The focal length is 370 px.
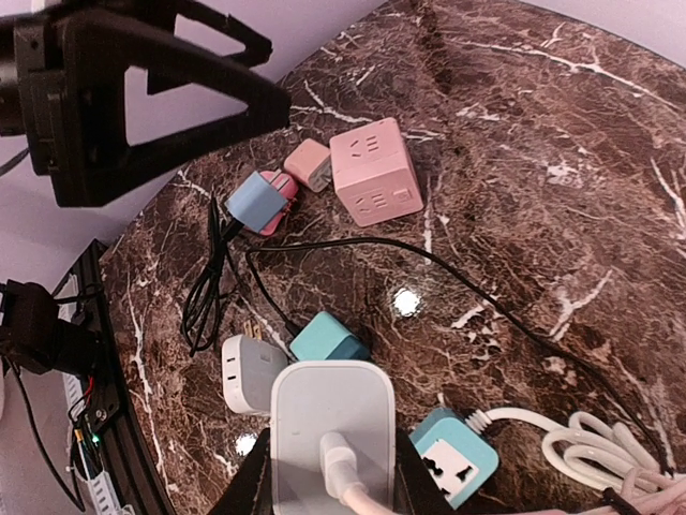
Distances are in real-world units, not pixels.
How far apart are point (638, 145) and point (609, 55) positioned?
14.1cm

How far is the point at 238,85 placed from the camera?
10.8 centimetres

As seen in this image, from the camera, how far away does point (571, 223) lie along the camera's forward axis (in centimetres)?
24.3

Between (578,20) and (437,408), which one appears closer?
(437,408)

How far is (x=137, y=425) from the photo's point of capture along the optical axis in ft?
1.06

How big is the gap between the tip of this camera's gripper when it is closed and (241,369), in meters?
0.15

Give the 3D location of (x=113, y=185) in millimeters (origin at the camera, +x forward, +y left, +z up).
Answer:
(108, 75, 25)

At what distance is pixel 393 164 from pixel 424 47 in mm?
255

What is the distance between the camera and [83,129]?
89 mm

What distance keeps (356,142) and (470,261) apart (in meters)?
0.13

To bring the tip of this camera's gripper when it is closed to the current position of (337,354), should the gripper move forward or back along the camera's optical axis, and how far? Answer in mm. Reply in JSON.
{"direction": "forward", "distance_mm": 156}

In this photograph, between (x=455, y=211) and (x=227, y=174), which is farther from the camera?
(x=227, y=174)

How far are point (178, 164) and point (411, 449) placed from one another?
0.11m

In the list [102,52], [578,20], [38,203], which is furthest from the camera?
[38,203]

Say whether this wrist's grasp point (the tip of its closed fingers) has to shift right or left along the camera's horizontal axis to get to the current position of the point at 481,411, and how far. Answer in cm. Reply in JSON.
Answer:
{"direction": "right", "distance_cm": 9.9}

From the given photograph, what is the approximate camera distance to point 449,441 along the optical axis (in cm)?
18.4

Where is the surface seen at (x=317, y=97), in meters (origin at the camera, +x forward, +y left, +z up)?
(0.436, 0.019, 0.204)

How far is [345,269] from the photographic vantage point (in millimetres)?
308

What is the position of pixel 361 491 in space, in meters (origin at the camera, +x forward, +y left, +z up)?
(0.055, -0.005, -0.041)

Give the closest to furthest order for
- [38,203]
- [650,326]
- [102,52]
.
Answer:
[102,52]
[650,326]
[38,203]

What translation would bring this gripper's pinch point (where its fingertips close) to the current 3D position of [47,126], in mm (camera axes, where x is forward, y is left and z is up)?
(0, 98, 97)

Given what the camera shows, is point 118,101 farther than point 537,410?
No

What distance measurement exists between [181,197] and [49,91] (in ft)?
1.29

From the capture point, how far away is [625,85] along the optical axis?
267mm

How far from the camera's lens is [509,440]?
202 mm

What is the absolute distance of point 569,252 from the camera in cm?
23.6

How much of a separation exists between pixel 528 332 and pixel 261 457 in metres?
0.21
